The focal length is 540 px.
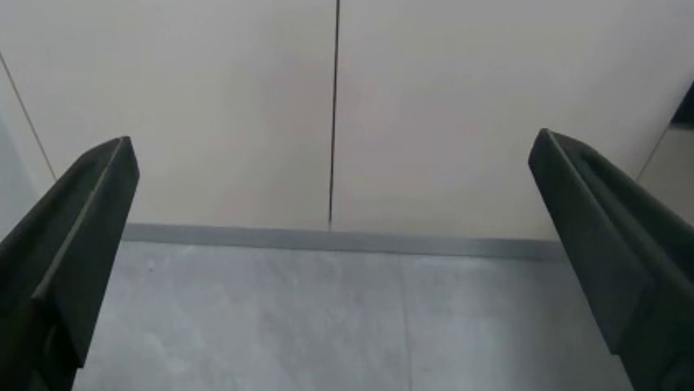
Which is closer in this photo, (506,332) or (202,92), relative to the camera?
(202,92)

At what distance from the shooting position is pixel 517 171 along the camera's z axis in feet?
2.353

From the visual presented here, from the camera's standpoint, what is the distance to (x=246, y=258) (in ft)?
2.930

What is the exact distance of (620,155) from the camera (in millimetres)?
693

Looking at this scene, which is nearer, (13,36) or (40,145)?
(13,36)

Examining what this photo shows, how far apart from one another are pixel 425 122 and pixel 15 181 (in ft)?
1.780

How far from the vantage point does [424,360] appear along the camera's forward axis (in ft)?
2.581

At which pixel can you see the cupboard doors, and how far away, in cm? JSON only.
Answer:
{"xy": [347, 55], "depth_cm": 58.9}

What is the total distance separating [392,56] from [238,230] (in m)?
0.421

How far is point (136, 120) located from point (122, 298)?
1.059 ft

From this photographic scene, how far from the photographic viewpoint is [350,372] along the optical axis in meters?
0.768

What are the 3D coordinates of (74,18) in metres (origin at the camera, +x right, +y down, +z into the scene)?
(-0.296, -0.192, 0.548)

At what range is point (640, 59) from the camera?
23.40 inches

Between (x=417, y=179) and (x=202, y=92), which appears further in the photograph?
(x=417, y=179)

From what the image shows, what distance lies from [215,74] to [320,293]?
0.403 m

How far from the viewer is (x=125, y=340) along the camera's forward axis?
776 mm

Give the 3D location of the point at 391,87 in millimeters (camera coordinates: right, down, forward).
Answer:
(50, -124, 622)

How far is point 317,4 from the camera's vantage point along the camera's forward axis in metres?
0.545
